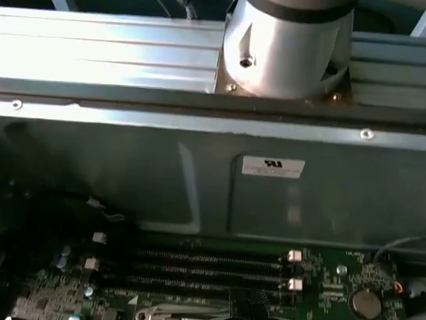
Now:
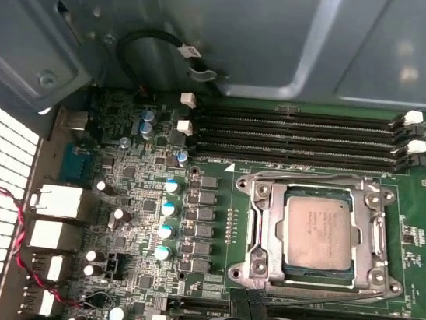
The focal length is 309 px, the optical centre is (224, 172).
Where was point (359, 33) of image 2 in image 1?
[223, 200]
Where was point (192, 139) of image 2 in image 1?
[100, 274]
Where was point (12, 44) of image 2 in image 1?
out of view
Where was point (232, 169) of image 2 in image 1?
[135, 301]
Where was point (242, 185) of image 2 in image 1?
[142, 318]
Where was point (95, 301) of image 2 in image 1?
out of view
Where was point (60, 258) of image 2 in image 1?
out of view
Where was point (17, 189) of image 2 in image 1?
out of view
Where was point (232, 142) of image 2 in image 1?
[137, 275]
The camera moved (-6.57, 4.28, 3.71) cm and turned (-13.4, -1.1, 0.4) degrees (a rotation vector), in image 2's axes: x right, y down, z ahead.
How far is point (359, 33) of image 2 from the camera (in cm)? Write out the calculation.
Match in image 1: (223, 200)
Lens distortion: small
Without the rotation = (223, 200) rotated by (13.4, 1.1, -0.4) degrees = (229, 127)
Parallax in x = 229 - 359 = -130 px
Pixels from centre = 229 - 224 = 5 px
Depth = (focal length * move right - pixels from centre * move ahead) / parallax = (309 * (-6.57) - 5 * 3.71) / (-130) = (-2030.13 - 18.55) / (-130) = -2048.68 / (-130) = 15.8 cm
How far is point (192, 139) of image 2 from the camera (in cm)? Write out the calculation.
Match in image 1: (100, 274)
Lens distortion: small
Without the rotation = (100, 274) rotated by (13.4, 1.1, -0.4) degrees = (113, 199)
Parallax in x = 113 - 192 = -79 px
Pixels from centre = 113 - 224 = -111 px
Depth = (focal length * move right - pixels from centre * move ahead) / parallax = (309 * (-6.57) - (-111) * 3.71) / (-79) = (-2030.13 - (-411.81)) / (-79) = -1618.32 / (-79) = 20.5 cm
